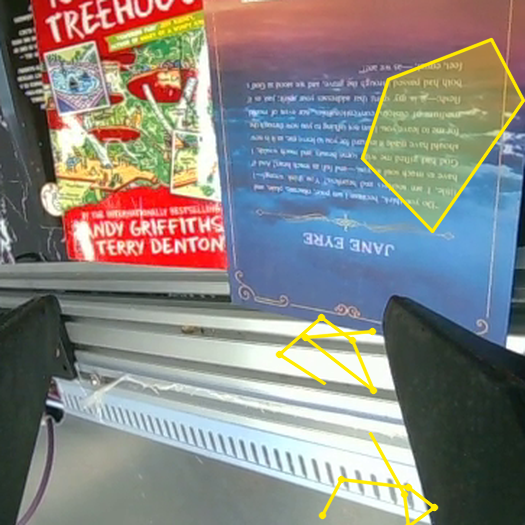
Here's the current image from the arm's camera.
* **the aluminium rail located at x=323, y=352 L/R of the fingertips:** Right.
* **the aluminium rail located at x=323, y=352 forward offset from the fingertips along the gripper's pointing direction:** 88 millimeters.
